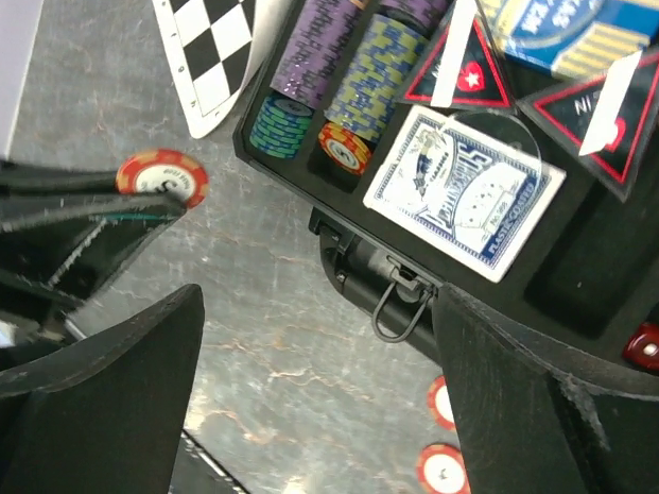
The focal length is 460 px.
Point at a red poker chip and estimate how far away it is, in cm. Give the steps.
Position in the image: (160, 170)
Edges: (122, 165), (207, 185)
Size in the image = √((207 − 122)² + (185 − 165)²) = 87 px
Real size ≈ 3.8 cm
Distance from the camera = focal length × real size ÷ size in the image = 460 × 3.8 ÷ 87 = 20.1 cm
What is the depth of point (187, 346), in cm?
12.8
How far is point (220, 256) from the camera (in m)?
0.415
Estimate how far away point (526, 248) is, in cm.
23.7
